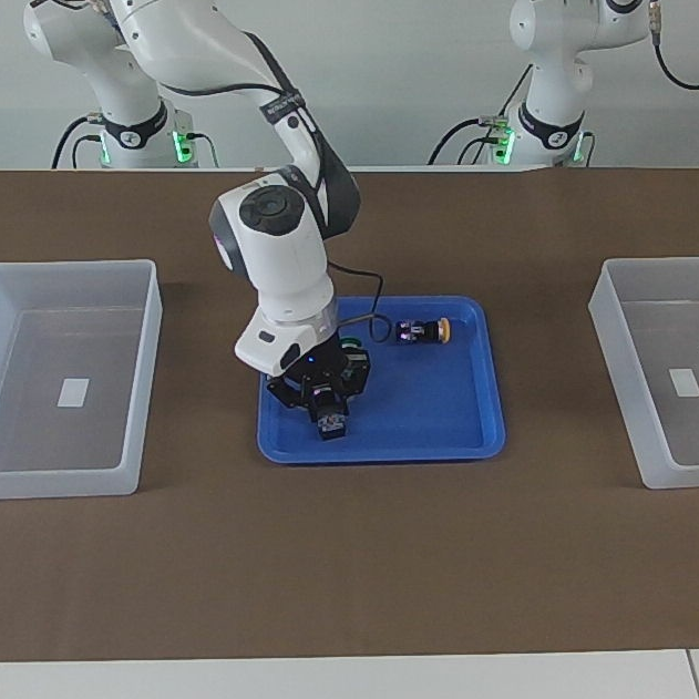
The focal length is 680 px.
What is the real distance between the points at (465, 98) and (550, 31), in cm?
80.2
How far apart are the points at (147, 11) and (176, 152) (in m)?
0.654
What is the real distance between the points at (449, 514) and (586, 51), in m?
0.797
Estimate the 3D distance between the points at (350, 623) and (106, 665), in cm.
28.0
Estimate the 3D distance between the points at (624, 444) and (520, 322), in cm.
23.3
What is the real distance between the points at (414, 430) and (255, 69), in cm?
51.4
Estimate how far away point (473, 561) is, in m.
0.844
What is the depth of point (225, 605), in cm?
80.7
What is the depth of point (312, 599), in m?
0.814
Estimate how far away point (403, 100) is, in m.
1.910
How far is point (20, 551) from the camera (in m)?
0.840
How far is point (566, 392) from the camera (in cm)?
98.7
